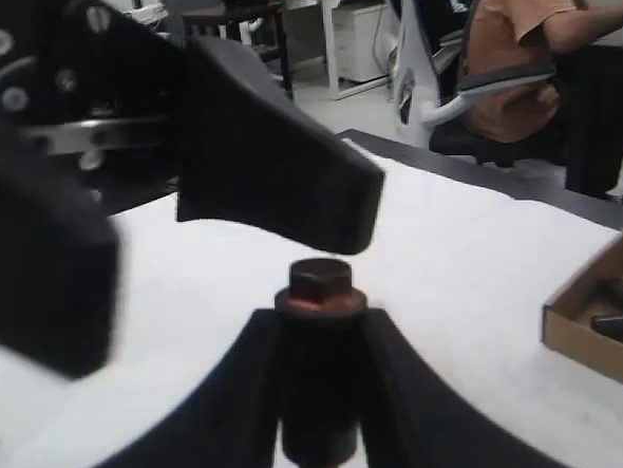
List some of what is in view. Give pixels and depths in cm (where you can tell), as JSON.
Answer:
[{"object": "box", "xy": [582, 320]}, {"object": "black sleeve", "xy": [318, 395], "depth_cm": 10.9}]

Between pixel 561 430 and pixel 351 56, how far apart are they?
3.666 meters

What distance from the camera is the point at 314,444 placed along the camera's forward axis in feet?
0.364

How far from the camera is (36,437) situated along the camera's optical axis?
42.7 centimetres

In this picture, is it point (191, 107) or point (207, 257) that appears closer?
point (191, 107)

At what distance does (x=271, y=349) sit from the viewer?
99 millimetres

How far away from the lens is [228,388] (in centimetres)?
8.5

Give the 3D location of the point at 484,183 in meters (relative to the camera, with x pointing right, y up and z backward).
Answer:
(0.235, 0.069, -0.702)

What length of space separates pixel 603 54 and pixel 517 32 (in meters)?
0.245

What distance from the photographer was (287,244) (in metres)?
0.628

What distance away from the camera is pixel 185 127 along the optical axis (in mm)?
162

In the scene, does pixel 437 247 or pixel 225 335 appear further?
pixel 437 247

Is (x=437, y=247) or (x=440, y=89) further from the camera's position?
(x=440, y=89)

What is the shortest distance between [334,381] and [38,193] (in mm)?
66

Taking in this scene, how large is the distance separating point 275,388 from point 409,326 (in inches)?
15.34

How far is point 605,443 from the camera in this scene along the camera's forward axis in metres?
0.352

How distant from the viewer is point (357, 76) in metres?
3.778

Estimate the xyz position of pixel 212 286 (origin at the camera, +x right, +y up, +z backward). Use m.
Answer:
(-0.108, -0.057, -0.573)
